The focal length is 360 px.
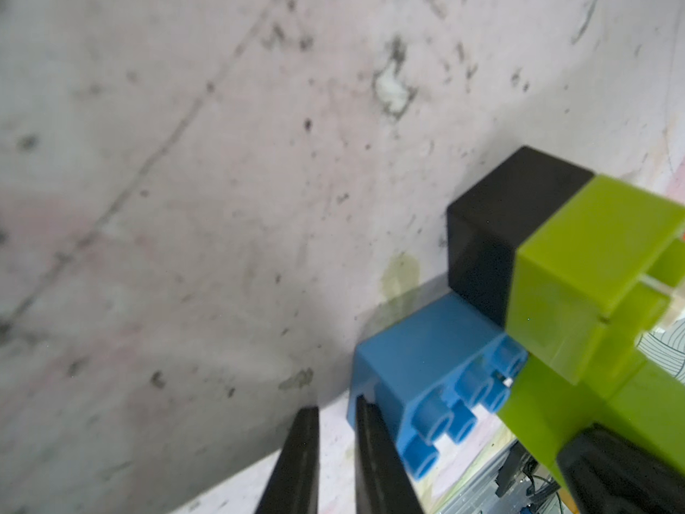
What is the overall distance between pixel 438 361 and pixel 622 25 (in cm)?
10.2

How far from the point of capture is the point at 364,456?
0.082 m

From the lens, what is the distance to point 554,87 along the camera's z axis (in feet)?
0.304

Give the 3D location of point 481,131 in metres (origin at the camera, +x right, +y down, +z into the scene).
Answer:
(0.032, -0.027, 0.083)

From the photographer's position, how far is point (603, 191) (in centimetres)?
8.4

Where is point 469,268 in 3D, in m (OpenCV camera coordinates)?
(0.033, 0.002, 0.096)

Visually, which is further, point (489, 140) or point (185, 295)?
point (489, 140)

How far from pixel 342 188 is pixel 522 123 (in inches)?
2.23

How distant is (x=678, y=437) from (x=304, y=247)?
0.097m

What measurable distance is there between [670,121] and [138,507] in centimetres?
24.0

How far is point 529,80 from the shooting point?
8.5 centimetres

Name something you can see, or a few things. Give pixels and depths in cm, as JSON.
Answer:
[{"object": "black brick", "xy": [500, 219], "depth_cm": 8.5}]

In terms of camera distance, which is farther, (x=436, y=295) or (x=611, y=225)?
(x=436, y=295)

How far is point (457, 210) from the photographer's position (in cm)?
8.9

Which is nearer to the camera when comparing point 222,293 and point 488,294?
point 222,293

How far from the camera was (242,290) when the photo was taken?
0.211 feet

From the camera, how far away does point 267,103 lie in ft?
0.163

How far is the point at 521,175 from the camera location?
91mm
